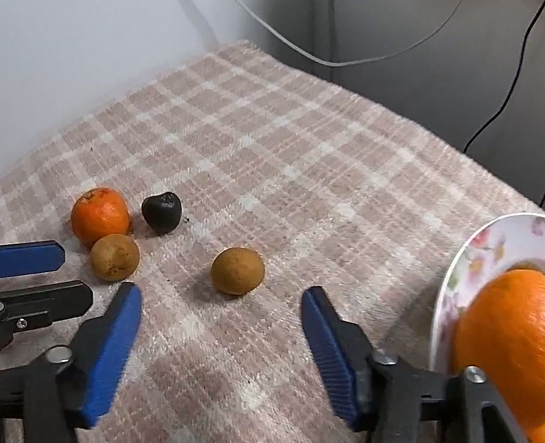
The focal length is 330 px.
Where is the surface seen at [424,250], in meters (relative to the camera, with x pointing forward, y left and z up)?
(0.191, -0.096, -0.018)

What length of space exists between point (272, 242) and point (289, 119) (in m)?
0.12

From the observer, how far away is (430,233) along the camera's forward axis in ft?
0.65

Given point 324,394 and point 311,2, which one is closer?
point 324,394

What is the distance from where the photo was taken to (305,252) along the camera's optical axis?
0.19 meters

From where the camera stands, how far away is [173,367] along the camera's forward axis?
0.15 meters

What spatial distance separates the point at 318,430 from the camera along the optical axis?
13.0cm

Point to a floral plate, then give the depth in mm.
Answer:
[478, 254], 154 mm

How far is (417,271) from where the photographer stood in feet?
0.60

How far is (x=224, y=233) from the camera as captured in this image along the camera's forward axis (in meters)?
0.20

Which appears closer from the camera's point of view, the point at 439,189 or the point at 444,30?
the point at 439,189

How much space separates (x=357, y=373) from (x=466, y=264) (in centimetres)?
10.9

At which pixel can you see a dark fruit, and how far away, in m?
(161, 212), 0.192 m

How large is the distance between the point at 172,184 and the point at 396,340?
0.18 m

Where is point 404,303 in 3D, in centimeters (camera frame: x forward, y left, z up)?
(16.8, -7.4, -4.5)

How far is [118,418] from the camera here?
128mm

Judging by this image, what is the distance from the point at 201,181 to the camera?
0.23 metres

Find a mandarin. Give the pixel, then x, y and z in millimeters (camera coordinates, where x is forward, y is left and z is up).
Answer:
[99, 214], at (176, 101, 4)

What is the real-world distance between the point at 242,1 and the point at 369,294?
1.192ft

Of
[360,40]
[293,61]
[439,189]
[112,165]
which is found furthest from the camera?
[293,61]
